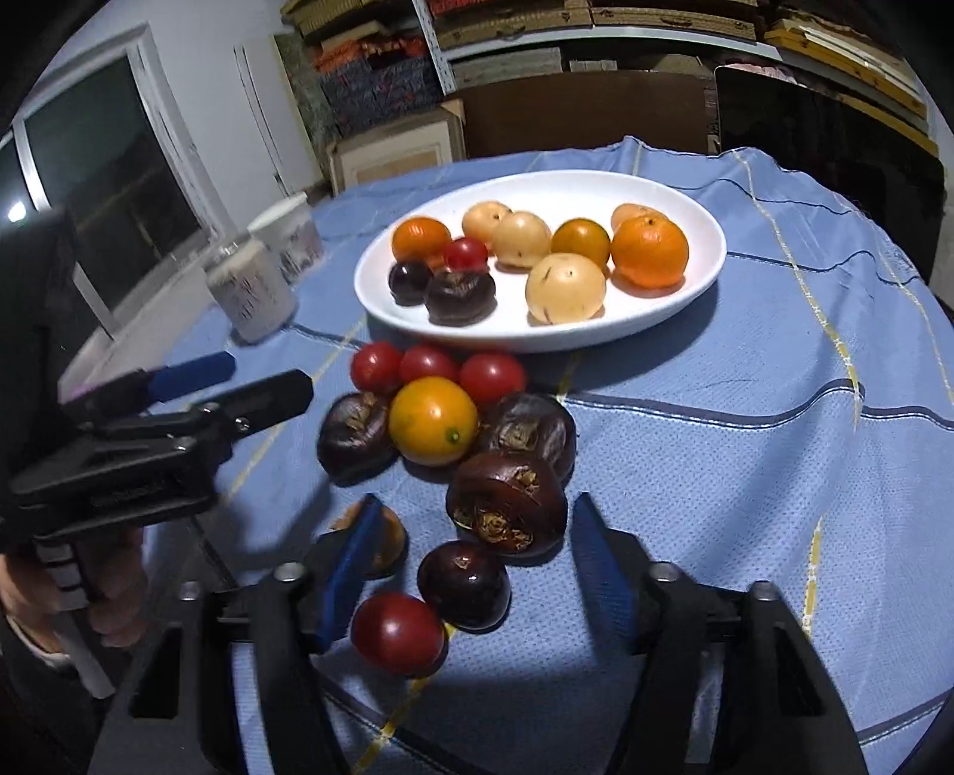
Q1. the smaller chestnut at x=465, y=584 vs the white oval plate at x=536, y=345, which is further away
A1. the white oval plate

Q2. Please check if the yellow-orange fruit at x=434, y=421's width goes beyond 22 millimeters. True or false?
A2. true

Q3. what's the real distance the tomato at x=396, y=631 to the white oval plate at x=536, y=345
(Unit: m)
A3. 0.125 meters

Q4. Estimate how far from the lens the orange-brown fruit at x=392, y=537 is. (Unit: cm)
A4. 12.9 centimeters

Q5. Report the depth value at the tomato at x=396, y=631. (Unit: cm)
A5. 9.6 centimeters

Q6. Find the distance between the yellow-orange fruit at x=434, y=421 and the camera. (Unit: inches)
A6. 5.4 inches

